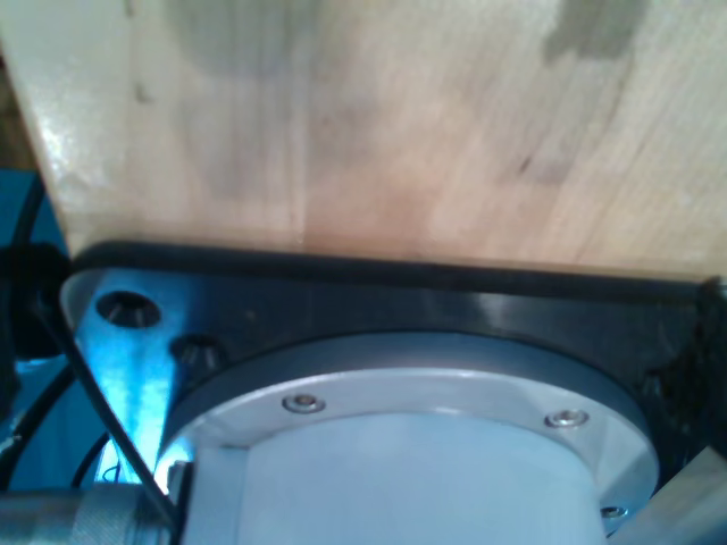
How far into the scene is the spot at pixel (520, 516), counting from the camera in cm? Roughly 12.8 centimetres from the viewpoint.
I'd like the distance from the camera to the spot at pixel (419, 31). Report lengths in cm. Estimated at 9.1 centimetres.
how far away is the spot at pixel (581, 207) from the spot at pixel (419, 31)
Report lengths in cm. Somewhere around 4.4 centimetres.
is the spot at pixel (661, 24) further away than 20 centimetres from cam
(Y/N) N
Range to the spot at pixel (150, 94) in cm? 9.8 centimetres from the camera.
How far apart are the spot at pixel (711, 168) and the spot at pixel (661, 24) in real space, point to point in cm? Roughly 2.9 centimetres in a straight line.
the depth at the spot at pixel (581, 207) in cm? Looks like 11.6 centimetres.
